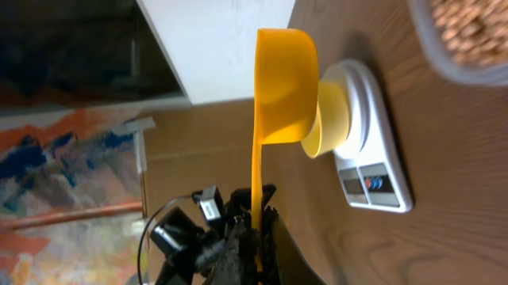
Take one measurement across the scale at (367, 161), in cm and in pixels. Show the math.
Physical size ≈ 21.2 cm
Opposite edges: (339, 62), (381, 210)
Size in the image = √((381 - 339)² + (210 - 62)²) = 154 px
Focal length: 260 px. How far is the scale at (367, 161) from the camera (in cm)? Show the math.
Depth = focal length × physical size / size in the image = 260 × 21.2 / 154 = 35.8 cm
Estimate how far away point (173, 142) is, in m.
1.166
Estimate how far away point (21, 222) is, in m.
1.050
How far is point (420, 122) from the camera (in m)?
0.274
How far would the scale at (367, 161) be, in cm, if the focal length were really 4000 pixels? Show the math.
Depth = focal length × physical size / size in the image = 4000 × 21.2 / 154 = 550.6 cm
